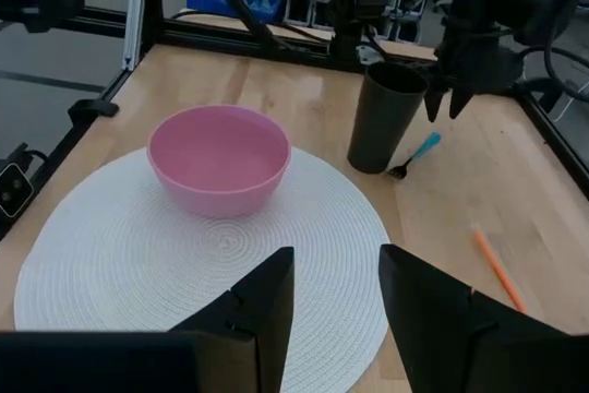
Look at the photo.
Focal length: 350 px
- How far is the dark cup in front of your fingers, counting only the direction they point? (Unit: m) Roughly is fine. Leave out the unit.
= 0.33
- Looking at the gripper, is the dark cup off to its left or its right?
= right
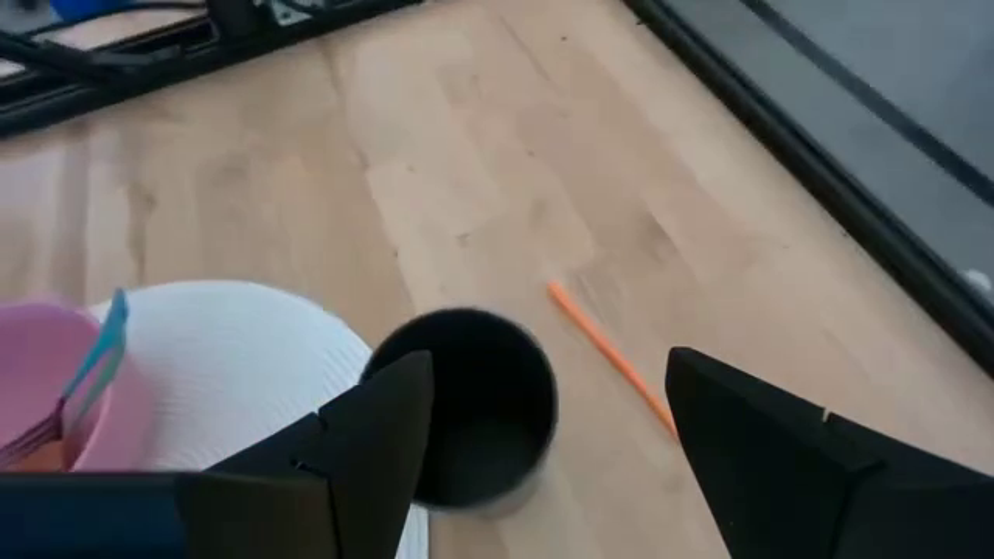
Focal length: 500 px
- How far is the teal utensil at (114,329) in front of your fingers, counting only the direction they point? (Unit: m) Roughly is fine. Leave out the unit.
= 0.14
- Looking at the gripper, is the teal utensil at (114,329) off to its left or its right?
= left
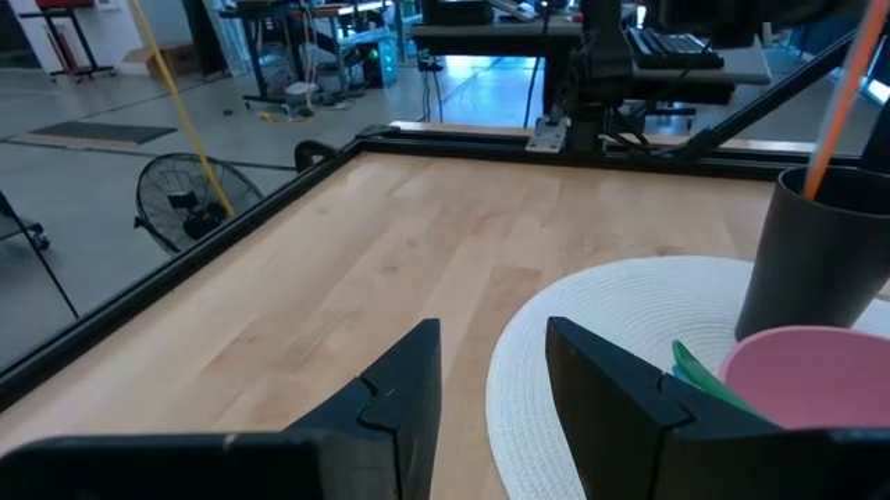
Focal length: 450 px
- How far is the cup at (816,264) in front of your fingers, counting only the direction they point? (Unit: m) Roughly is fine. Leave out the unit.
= 0.16
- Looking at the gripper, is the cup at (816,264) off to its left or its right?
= right
